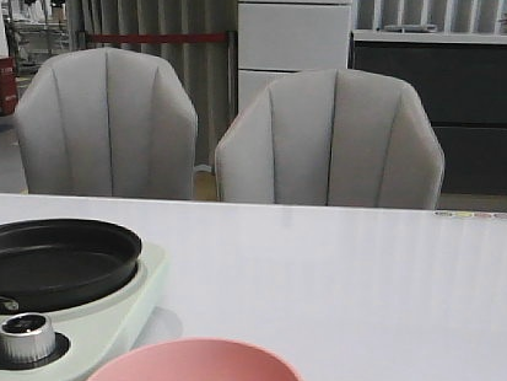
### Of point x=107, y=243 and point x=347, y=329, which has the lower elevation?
point x=347, y=329

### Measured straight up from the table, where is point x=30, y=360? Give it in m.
0.06 m

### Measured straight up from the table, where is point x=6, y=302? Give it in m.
0.07 m

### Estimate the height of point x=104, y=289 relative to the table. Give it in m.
0.07 m

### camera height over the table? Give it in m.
0.27 m

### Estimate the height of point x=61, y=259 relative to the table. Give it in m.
0.06 m

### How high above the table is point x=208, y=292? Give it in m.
0.00 m

